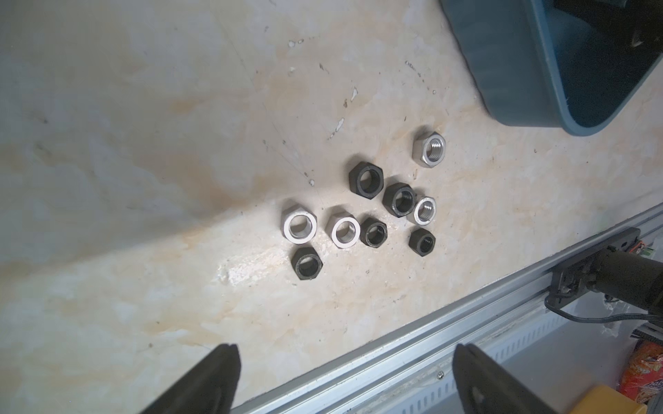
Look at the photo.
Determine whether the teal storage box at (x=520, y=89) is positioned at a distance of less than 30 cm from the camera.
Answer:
yes
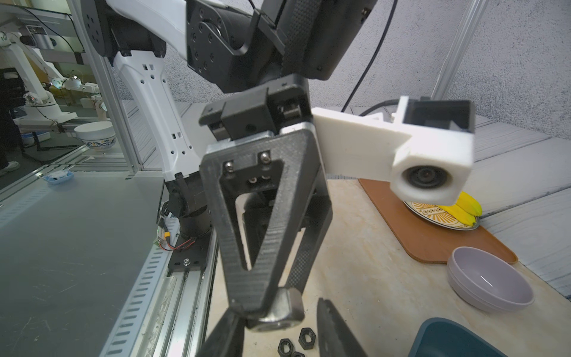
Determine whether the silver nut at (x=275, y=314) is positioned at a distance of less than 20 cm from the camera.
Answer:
yes
